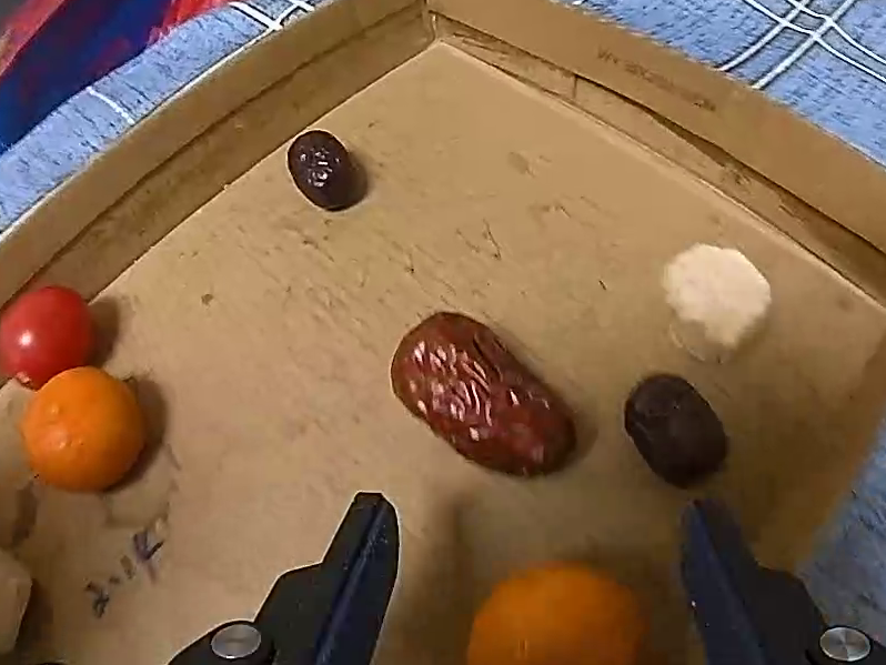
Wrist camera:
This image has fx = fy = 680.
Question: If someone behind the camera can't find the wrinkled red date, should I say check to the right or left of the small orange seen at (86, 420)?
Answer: right

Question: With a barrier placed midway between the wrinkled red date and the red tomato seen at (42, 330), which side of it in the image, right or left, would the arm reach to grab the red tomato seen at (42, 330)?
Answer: left

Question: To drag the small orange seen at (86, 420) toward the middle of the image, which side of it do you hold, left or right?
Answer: right

